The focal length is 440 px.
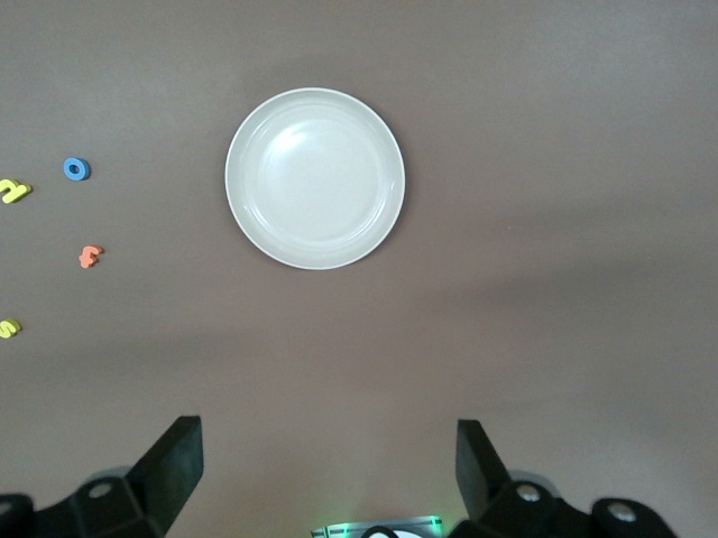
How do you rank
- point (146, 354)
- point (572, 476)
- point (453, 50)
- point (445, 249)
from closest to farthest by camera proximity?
point (453, 50) < point (445, 249) < point (146, 354) < point (572, 476)

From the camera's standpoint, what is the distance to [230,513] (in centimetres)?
64.7

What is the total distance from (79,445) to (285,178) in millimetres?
487

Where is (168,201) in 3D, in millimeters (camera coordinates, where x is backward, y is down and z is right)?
(-510, -82, -228)

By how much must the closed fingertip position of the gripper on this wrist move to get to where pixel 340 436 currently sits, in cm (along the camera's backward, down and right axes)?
(-44.2, 17.2, -1.9)

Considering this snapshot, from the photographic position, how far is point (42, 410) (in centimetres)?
59.4

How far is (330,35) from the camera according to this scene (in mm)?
458

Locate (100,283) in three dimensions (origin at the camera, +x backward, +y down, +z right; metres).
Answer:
(-0.540, 0.015, -0.328)

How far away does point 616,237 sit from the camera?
521 millimetres

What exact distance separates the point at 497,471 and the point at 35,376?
0.670 metres

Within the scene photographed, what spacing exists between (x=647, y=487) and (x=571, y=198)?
0.454m

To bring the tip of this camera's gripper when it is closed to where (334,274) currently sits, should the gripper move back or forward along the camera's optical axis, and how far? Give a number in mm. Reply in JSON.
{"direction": "forward", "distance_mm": 372}

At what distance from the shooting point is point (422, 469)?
2.041 ft

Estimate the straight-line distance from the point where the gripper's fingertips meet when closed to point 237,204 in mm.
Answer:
377

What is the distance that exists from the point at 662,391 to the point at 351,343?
428 mm

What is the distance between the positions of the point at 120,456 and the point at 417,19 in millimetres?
688

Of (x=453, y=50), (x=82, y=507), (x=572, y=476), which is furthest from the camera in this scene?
(x=572, y=476)

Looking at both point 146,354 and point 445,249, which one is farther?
point 146,354

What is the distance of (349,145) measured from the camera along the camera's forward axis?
0.486 meters

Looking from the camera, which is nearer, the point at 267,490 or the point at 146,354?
the point at 146,354

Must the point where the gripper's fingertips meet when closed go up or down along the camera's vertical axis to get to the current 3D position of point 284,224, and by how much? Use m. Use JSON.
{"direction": "up", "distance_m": 0.114}

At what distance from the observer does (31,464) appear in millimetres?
620

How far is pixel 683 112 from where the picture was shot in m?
0.481

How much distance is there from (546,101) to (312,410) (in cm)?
48.1

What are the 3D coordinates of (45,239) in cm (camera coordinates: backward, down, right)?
(-52.3, -3.8, -38.5)

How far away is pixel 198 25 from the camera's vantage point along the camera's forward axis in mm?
455

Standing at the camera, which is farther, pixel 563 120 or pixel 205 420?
pixel 205 420
